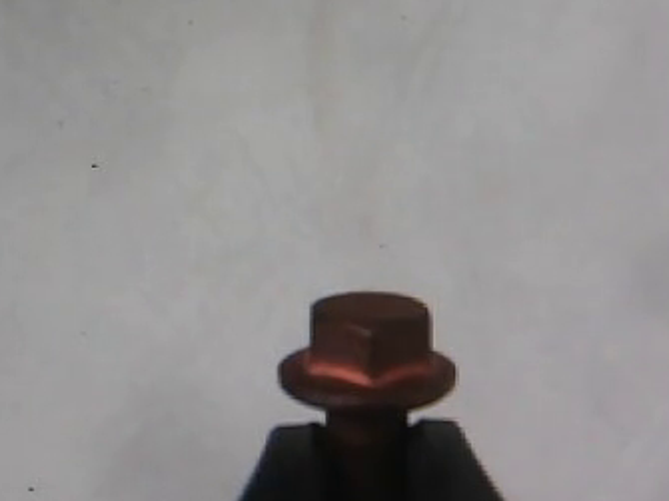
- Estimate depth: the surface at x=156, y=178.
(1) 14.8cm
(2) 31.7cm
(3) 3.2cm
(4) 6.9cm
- (2)
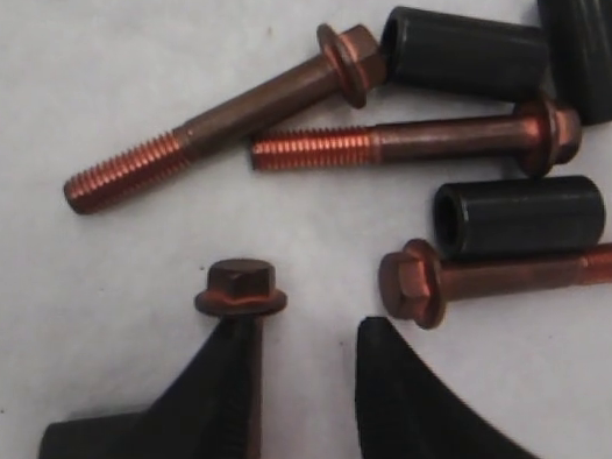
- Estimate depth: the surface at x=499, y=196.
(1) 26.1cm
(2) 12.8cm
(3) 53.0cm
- (2)
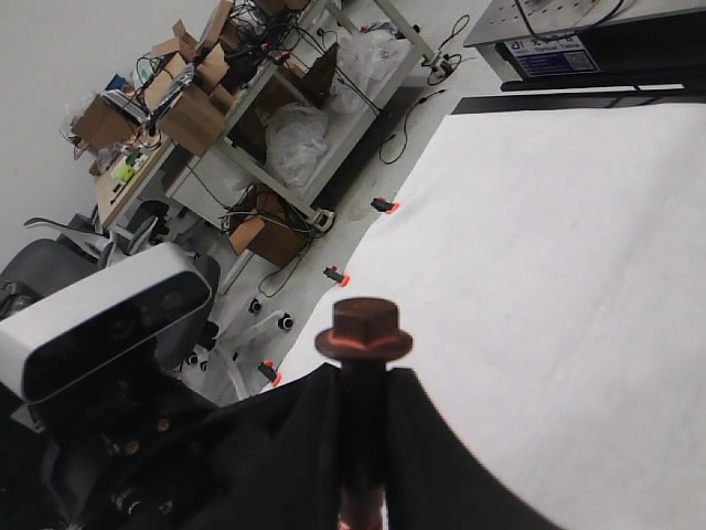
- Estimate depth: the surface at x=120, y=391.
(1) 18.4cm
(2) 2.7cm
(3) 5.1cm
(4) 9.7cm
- (1)
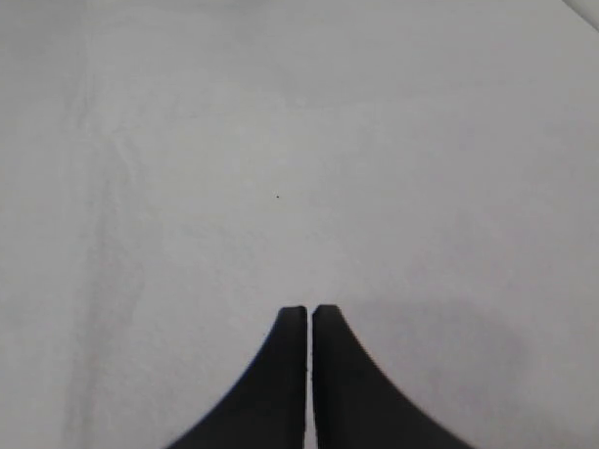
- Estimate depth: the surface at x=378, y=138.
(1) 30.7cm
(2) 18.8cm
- (1)
